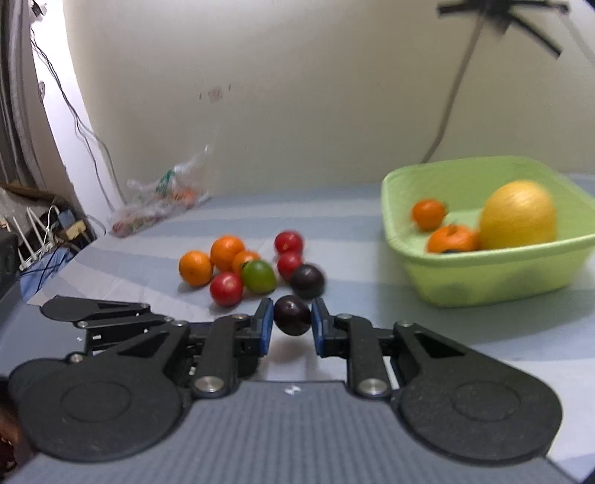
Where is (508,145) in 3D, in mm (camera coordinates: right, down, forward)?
(332, -141, 307)

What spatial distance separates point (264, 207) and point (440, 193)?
284 mm

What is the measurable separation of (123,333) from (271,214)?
0.304m

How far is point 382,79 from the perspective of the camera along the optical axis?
1.150 ft

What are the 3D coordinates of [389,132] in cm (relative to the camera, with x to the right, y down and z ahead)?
(15.5, -16.6, 39.2)

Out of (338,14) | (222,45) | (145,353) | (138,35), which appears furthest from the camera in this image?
(138,35)

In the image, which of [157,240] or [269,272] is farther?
[157,240]

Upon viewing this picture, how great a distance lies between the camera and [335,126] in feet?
1.401

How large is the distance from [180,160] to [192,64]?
0.238 meters

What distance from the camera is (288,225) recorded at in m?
0.373

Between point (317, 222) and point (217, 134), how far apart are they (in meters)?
0.321

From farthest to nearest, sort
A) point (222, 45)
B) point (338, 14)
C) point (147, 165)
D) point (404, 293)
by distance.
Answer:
point (147, 165) → point (222, 45) → point (338, 14) → point (404, 293)

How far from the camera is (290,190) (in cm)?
52.0

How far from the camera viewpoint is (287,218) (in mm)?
397

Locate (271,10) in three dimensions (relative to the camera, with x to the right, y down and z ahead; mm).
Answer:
(-31, -381, 347)

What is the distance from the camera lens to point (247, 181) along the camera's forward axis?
566mm

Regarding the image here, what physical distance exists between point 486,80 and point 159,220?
0.692m

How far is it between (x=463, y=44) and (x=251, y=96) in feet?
1.222

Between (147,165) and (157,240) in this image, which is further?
(147,165)

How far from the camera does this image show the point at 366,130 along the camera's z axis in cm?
40.8

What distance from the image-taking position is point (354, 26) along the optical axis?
318 millimetres

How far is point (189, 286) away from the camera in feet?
0.987

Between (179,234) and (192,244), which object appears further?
(179,234)
